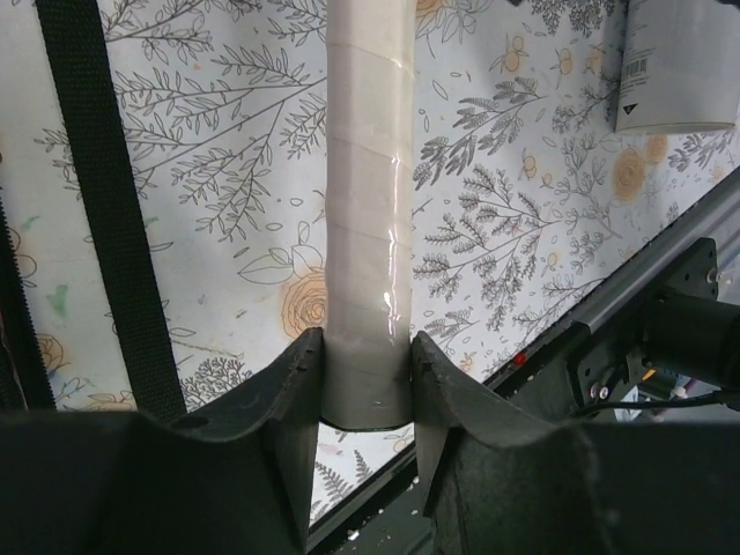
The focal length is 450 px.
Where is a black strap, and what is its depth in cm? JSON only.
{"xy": [71, 22], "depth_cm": 15.5}
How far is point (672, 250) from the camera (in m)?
0.378
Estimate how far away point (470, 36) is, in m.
0.240
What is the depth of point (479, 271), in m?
0.275
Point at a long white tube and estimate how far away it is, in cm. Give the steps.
Position in the image: (368, 31)
Endpoints: (326, 214), (409, 215)
Size in pixels = sqrt((409 - 326)^2 + (215 - 214)^2) = 83 px
Actual size: about 2.3 cm
Distance from the camera = focal length * actual size / size in pixels = 450 * 2.3 / 83 = 12.5 cm
